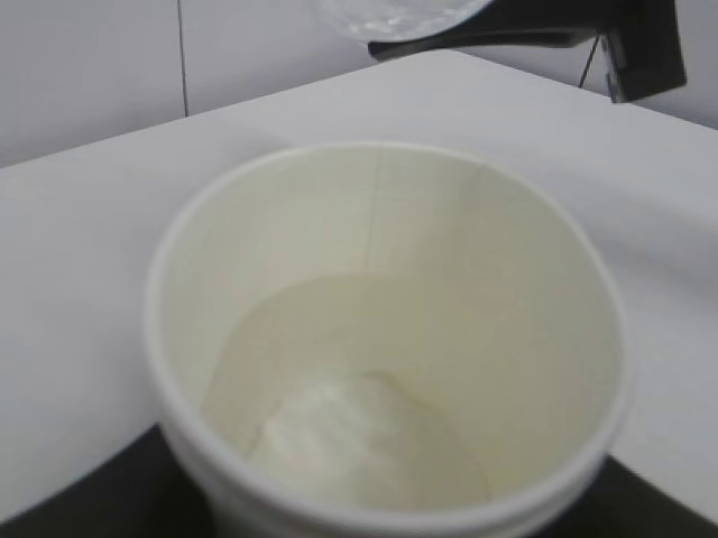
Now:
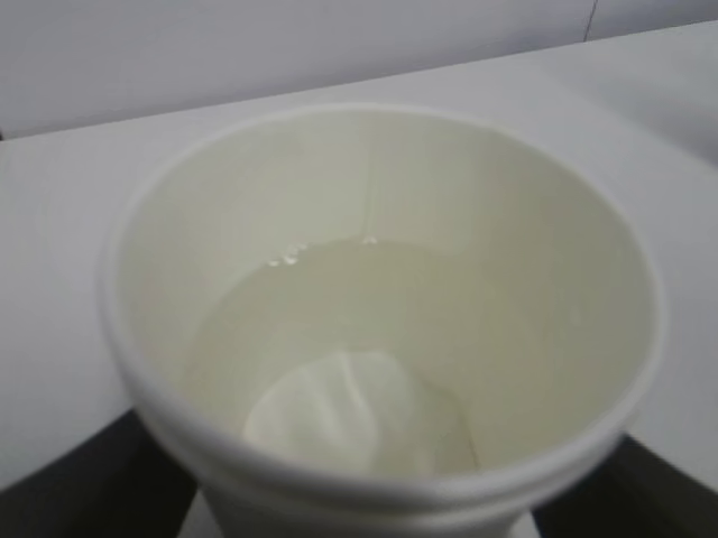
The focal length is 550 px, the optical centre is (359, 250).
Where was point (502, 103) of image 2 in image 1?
[53, 206]
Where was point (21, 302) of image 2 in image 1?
out of view
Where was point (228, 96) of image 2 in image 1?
out of view
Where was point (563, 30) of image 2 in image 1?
[157, 109]
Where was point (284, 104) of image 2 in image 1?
out of view
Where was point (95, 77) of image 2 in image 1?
out of view
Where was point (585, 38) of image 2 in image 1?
[187, 113]
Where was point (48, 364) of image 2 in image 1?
out of view
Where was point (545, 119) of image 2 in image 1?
[98, 218]
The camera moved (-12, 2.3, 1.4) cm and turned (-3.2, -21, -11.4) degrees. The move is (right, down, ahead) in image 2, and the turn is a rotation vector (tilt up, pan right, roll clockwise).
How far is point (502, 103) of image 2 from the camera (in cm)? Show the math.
Same point in image 1: (53, 206)
Lens distortion: small
Corrected for the turn = (53, 206) rotated by (3.2, 21, 11.4) degrees = (294, 147)
Shift in x = 294 - 502 = -208 px
Pixels from centre = 294 - 359 = -65 px
Depth = (focal length * move right - pixels from centre * move ahead) / shift = (550 * (-12) - (-65) * 1.4) / (-208) = (-6600 - (-91)) / (-208) = -6509 / (-208) = 31.3 cm
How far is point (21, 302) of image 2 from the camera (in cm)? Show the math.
Same point in image 1: out of view, so can't triangulate
Estimated depth ~ 17.9 cm
